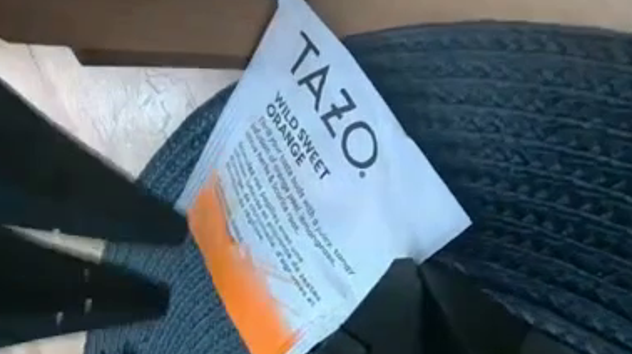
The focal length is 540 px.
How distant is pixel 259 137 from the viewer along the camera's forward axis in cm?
14.4

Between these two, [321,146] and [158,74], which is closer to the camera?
[321,146]

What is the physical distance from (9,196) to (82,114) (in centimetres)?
11.6

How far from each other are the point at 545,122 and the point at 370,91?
0.04 metres

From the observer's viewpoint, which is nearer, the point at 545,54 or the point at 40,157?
the point at 545,54

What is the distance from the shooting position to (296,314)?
141 mm

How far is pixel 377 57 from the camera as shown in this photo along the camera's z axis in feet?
0.39

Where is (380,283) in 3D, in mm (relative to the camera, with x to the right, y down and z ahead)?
(11, 17, 89)

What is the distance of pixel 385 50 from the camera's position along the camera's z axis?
116 millimetres

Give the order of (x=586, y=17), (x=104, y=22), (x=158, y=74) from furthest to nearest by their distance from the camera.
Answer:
1. (x=158, y=74)
2. (x=104, y=22)
3. (x=586, y=17)

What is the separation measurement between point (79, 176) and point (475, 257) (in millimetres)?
96

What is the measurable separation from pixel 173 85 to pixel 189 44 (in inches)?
2.13

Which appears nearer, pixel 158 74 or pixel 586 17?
pixel 586 17

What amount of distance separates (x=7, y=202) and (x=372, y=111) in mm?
83

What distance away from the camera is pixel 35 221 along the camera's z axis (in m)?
0.13

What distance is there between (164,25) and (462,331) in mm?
90

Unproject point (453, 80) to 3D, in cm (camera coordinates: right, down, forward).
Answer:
(2.7, -1.9, 10.5)

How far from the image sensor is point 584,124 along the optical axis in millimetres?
87

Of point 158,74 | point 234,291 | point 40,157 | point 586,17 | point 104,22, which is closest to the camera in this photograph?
point 586,17

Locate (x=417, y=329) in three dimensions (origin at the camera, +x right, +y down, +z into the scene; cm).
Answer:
(1.4, 2.1, 7.4)

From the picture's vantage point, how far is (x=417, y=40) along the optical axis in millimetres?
110

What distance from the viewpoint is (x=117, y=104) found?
0.21m

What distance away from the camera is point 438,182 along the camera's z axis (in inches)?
4.23
